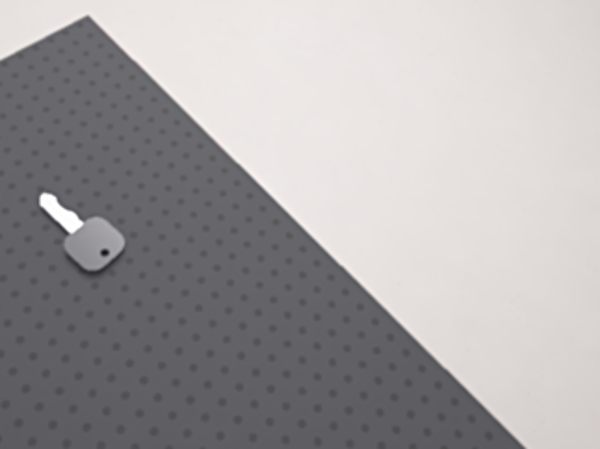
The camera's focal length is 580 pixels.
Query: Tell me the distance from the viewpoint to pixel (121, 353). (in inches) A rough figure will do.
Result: 9 inches
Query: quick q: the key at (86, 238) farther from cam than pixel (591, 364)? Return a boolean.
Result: false
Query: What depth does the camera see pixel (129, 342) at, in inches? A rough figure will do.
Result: 9 inches
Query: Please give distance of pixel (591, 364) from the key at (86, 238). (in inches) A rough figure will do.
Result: 40 inches
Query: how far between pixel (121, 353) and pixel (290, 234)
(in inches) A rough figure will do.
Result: 4 inches
